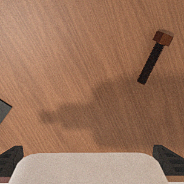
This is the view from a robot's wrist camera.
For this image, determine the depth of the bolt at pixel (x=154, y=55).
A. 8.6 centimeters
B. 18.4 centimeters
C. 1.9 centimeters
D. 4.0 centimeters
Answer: B
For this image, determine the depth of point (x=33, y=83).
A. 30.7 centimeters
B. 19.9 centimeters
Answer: B
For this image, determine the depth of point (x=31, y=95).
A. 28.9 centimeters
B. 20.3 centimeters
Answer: B
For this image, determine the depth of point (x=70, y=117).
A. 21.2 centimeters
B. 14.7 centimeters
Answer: A
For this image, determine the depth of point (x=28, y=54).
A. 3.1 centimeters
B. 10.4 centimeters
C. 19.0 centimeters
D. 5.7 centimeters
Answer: C
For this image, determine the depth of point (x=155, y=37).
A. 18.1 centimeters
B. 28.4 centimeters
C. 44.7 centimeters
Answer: A
